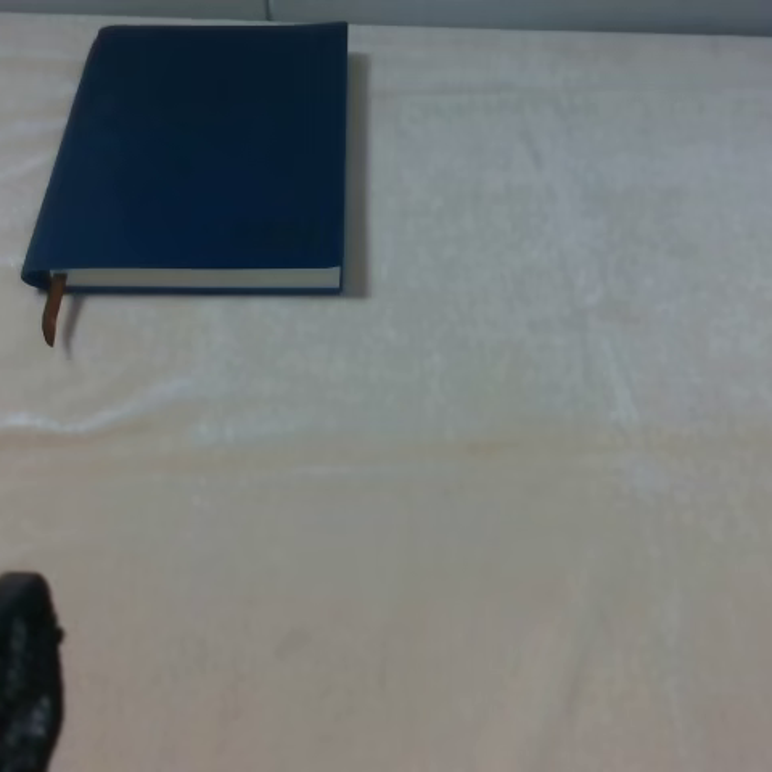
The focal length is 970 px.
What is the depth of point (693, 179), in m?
0.557
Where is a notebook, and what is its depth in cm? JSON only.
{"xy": [195, 151], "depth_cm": 53.1}
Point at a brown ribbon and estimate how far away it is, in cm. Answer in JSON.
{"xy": [52, 311], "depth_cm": 47.0}
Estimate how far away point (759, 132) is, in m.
0.585
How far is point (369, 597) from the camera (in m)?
0.392
